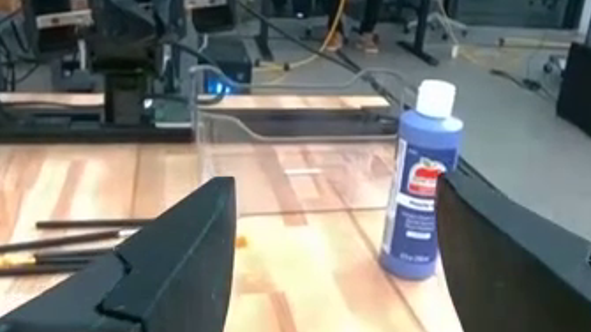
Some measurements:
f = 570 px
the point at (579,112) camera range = 3.365 metres
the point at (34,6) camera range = 0.467 metres
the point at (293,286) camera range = 0.469 metres
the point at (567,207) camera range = 2.511 metres
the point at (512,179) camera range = 2.739 metres
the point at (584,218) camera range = 2.440 metres
